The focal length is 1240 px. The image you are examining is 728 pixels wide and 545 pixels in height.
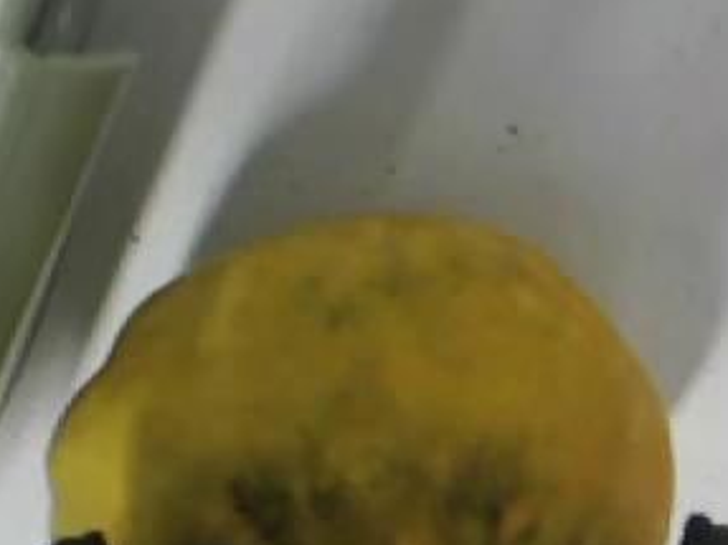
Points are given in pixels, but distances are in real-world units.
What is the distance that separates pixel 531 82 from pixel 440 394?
57 mm

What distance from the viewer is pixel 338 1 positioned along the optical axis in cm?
16.6

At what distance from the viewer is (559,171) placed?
16.6cm

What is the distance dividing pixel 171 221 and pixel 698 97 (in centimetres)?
7.4

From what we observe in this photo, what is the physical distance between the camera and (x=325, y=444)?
12.0 cm

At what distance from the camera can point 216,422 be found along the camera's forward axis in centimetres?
12.5

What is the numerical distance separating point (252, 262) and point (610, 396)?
0.042 m

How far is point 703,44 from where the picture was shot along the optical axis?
6.23 inches

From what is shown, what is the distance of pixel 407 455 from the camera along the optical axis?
119 millimetres

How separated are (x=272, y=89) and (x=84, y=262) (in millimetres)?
38

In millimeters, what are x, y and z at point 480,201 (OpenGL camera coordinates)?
(16, 10, -169)

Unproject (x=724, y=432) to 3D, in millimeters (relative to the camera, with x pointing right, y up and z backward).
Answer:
(50, -22, -171)

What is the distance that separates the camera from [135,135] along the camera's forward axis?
0.176 metres

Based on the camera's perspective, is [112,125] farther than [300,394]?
Yes

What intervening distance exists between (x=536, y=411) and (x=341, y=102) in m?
0.061

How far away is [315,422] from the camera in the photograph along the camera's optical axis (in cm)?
12.2

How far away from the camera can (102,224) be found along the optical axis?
180 mm

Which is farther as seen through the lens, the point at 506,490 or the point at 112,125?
the point at 112,125

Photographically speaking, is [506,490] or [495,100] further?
[495,100]

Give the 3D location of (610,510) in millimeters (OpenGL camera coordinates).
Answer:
(25, -25, -126)

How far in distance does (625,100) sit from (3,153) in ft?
0.262
